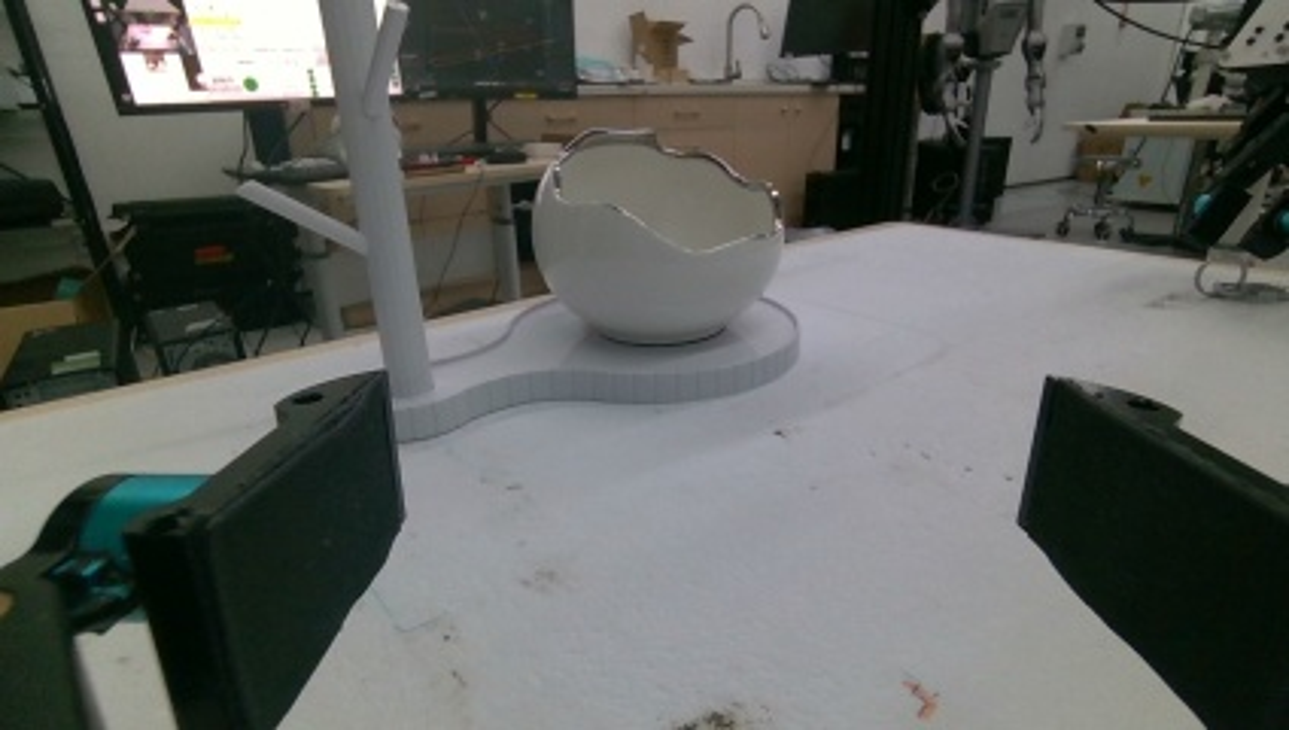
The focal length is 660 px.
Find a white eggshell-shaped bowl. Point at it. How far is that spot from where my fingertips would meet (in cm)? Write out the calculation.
Where the fingertips would meet: pixel (700, 408), depth ≈ 11.4 cm
White eggshell-shaped bowl: pixel (655, 269), depth ≈ 31.0 cm
Ahead = object depth - fingertip depth = 31.0 - 11.4 = 19.6 cm
Right of the fingertips ≈ -0.5 cm
Down from the fingertips ≈ -5.2 cm
Straight-line distance = √(ahead² + right² + down²) = √(19.6² + (-0.5)² + (-5.2)²) = 20.3 cm
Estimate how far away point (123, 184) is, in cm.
229.6
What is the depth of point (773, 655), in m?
0.173
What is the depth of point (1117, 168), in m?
4.296
